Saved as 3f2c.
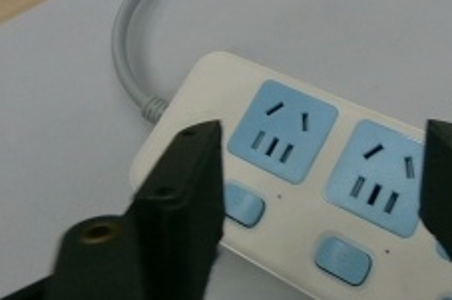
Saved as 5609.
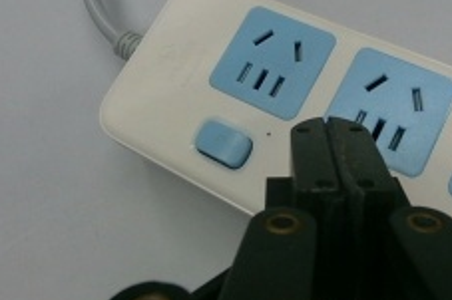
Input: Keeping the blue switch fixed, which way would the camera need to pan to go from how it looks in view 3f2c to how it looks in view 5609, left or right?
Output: right
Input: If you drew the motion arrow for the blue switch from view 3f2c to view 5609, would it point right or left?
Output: left
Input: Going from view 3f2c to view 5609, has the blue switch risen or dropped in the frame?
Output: risen
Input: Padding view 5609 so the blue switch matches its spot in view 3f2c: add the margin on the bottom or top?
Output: top
